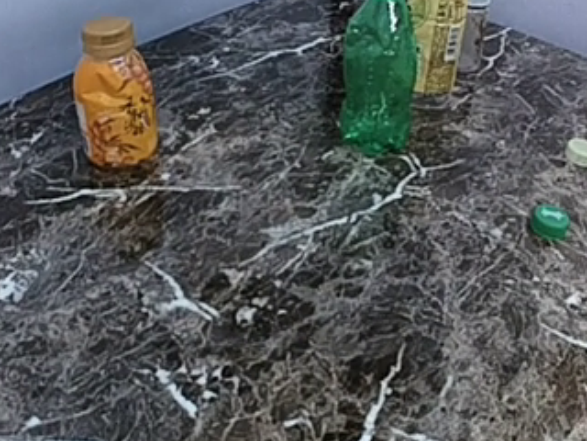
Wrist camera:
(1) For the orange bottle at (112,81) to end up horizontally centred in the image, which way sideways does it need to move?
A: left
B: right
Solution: B
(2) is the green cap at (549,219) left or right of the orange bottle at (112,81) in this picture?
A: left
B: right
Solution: B
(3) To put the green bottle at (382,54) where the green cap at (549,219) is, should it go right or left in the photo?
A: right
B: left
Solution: A
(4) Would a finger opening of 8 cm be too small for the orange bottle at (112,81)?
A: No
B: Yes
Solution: A
